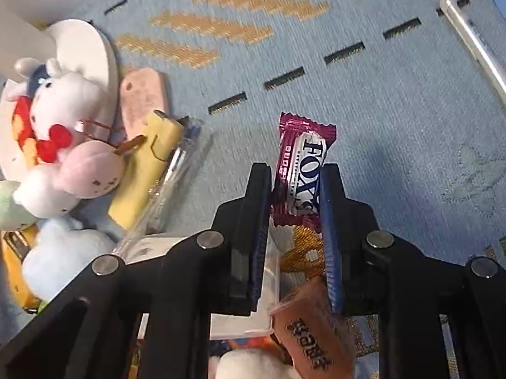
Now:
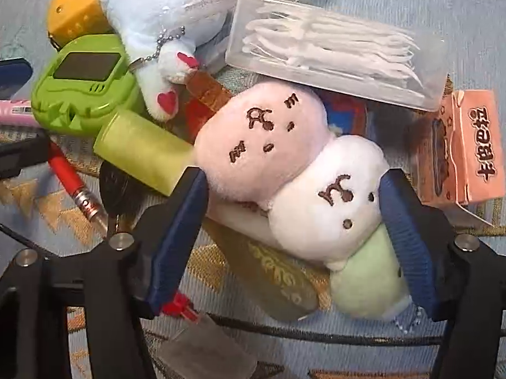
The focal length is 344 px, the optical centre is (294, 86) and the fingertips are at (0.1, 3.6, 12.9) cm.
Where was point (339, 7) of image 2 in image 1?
[193, 204]
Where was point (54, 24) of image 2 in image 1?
[20, 300]
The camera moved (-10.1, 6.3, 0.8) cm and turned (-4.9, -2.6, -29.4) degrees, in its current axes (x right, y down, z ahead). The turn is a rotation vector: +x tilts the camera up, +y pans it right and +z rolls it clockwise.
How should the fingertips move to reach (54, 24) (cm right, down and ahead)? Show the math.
Same point in image 1: (20, 300)
Lens distortion: too large to triangulate
Depth ≈ 16.1 cm
Right of the camera ≈ -13.9 cm
Down from the camera ≈ -3.6 cm
From the fingertips = (right, down, depth) − fingertips = (-13.9, -3.6, 16.1) − (0.1, 3.6, 12.9) = (-14.0, -7.2, 3.2) cm
Between the fingers? no
